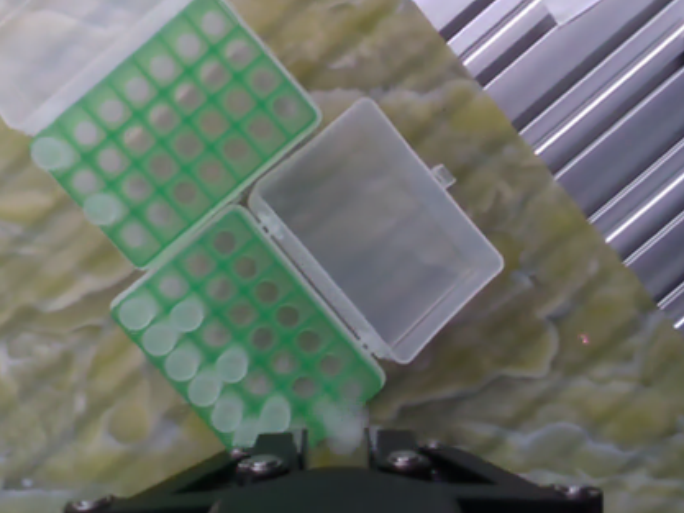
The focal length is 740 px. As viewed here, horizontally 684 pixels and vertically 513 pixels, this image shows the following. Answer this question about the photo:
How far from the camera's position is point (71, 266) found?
51.0 cm

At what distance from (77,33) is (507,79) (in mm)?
293

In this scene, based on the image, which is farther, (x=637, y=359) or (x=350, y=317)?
(x=637, y=359)

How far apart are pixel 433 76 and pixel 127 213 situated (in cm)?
24.0

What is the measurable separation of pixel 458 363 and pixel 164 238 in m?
0.244

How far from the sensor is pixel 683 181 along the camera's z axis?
0.525 m

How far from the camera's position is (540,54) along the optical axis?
0.512 meters

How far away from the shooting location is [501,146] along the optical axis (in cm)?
51.4

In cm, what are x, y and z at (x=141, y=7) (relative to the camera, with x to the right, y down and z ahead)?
(-13.4, -16.6, 49.3)

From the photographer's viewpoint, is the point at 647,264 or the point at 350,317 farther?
the point at 647,264

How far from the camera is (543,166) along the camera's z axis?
1.695 feet

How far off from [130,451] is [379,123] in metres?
0.291

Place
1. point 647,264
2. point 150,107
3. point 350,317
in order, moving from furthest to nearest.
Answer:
point 647,264 > point 350,317 > point 150,107

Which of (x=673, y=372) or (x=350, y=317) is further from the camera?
(x=673, y=372)

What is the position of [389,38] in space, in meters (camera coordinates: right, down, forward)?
(0.033, -0.149, 0.504)

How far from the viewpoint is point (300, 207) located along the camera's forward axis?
51.2 centimetres

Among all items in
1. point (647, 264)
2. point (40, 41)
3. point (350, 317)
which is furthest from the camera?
point (647, 264)

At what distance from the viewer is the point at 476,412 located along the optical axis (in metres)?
0.531

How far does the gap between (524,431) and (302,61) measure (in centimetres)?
30.5

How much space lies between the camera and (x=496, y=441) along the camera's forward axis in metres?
0.534

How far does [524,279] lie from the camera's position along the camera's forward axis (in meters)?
0.523

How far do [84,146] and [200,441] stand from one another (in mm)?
244

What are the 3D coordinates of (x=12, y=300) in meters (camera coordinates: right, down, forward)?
(-0.225, 0.030, 0.511)
